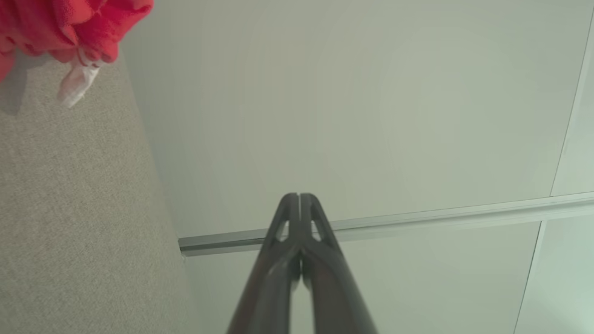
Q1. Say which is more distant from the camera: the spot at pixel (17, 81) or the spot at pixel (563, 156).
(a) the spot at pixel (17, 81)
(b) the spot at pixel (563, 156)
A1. b

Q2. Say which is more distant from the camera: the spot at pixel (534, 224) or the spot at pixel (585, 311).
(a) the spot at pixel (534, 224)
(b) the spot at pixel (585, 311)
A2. b

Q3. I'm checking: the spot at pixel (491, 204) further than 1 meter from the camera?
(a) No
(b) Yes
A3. a

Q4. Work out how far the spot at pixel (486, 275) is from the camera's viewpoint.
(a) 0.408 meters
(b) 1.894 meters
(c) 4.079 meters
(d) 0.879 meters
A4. d

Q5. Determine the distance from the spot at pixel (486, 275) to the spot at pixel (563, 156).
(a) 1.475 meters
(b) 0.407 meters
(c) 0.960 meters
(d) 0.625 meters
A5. b

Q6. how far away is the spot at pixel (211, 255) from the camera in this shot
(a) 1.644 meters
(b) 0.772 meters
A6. b

